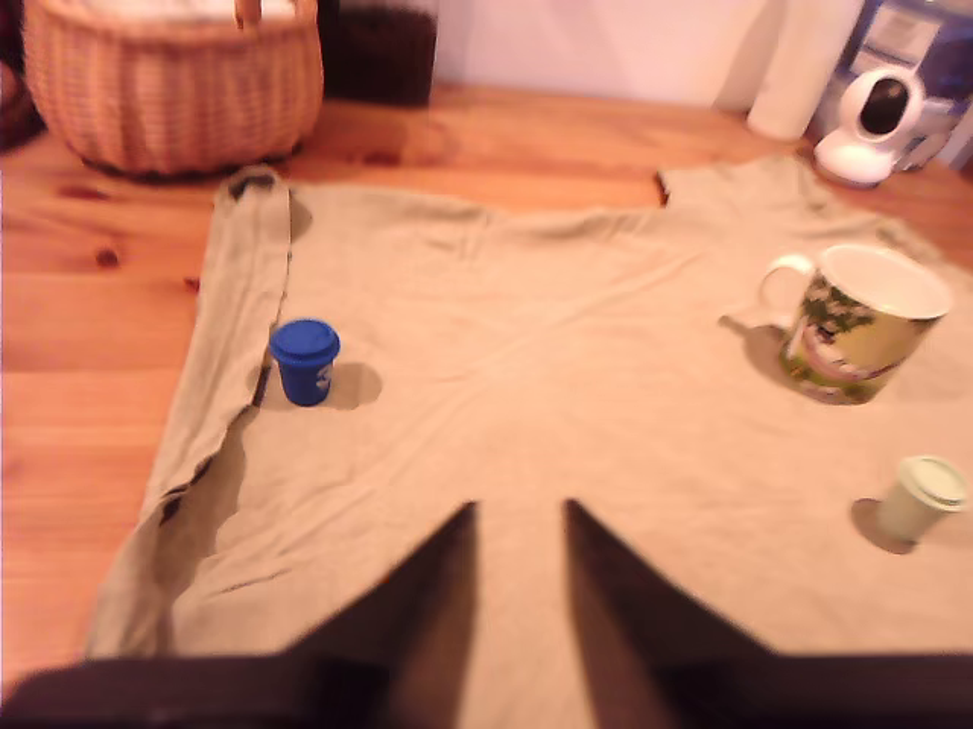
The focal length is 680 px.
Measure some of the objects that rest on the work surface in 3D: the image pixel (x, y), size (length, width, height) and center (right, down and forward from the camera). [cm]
1. blue container: [304, 350]; [3.3, 3.0, 4.3]; [-9.9, 0.3, 37.6] cm

